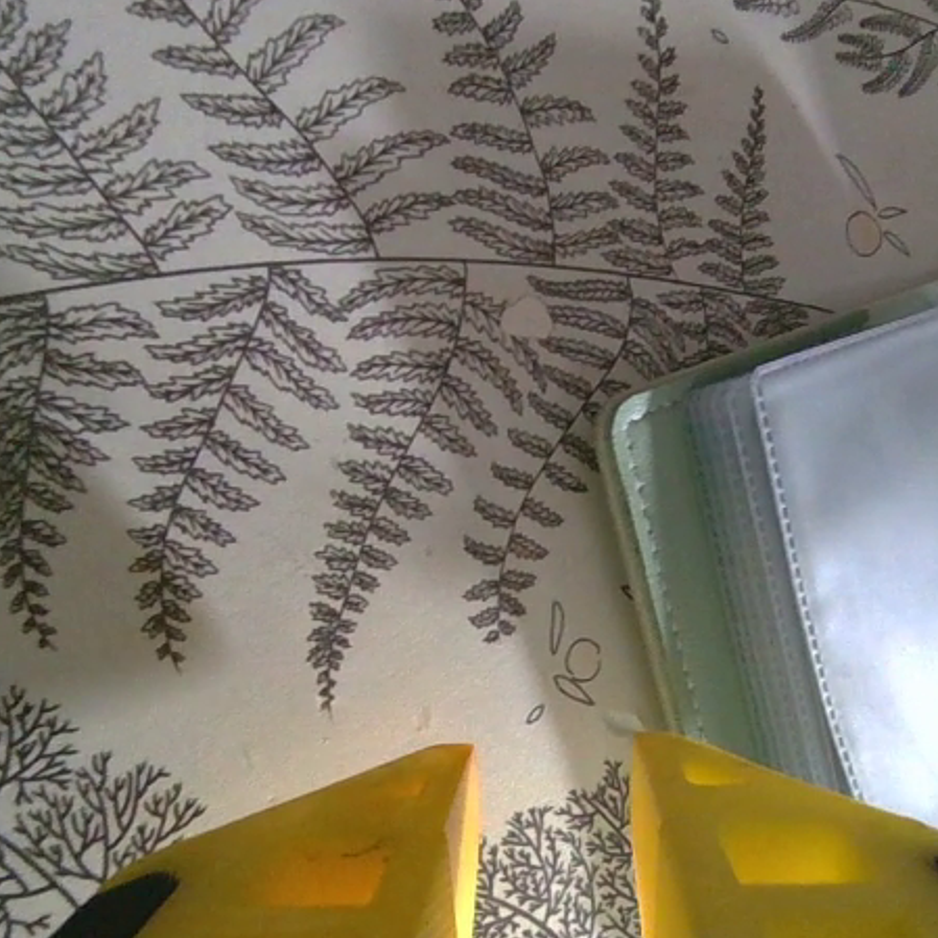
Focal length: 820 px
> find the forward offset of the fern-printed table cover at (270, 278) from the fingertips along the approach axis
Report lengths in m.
I'd say 0.025 meters.
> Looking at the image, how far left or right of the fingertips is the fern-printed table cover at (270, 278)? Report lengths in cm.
Best guess: 3.3 centimeters left.
